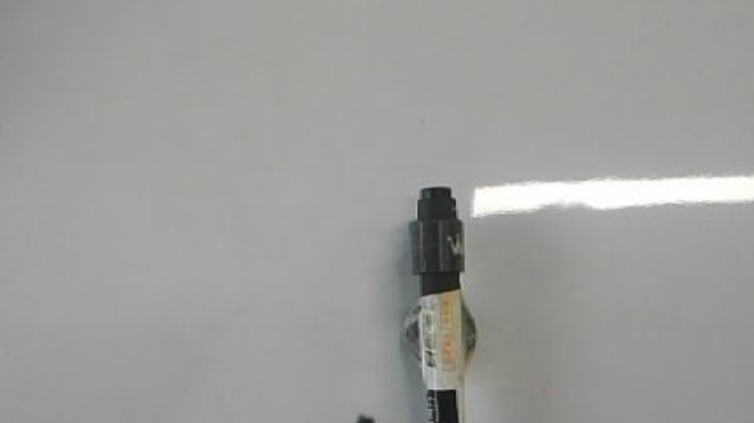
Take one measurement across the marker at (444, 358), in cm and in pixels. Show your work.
True size ≈ 1.8 cm
Opposite edges: (419, 360), (465, 357)
Apparent size = √((465 − 419)² + (360 − 357)²) = 46 px
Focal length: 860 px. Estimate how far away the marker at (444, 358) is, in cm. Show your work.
Depth = focal length × true size / apparent size = 860 × 1.8 / 46 = 33.7 cm
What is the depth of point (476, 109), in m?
0.357
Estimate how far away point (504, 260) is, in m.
0.359
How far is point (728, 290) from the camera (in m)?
0.351
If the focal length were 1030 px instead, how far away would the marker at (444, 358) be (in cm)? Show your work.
Depth = focal length × true size / apparent size = 1030 × 1.8 / 46 = 40.3 cm
